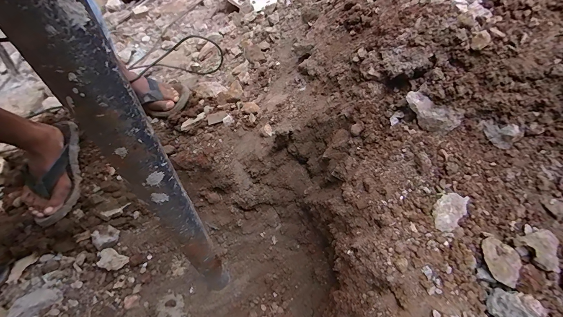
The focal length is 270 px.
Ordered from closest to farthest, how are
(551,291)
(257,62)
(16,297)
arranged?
(551,291)
(16,297)
(257,62)

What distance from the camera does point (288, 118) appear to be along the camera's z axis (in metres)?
0.597

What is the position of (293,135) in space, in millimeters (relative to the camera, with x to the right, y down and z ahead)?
(25, -51, 597)

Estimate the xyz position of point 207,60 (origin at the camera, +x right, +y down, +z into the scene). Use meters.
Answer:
(-0.259, -0.343, 0.949)

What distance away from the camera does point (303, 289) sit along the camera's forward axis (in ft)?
1.950

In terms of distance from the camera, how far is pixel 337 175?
1.614ft

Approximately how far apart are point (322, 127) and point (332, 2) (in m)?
0.341

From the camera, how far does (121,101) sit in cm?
19.4

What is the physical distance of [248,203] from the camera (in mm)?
670

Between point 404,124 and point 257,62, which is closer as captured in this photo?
point 404,124

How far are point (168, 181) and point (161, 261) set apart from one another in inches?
17.57

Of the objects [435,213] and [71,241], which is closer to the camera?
[435,213]

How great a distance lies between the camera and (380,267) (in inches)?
15.83

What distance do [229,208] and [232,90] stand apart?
1.025ft

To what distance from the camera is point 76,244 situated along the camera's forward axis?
58.4 centimetres

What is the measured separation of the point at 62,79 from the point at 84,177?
0.585m

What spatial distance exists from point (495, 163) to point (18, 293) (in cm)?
90.1

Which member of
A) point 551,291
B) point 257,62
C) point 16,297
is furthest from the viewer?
point 257,62

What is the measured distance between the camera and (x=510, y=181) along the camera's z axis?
417 mm

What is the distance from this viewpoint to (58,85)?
169 mm

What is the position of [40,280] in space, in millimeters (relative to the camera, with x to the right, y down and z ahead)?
(-487, 247, 547)

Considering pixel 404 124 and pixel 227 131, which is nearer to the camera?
pixel 404 124

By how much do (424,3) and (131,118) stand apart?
0.492m
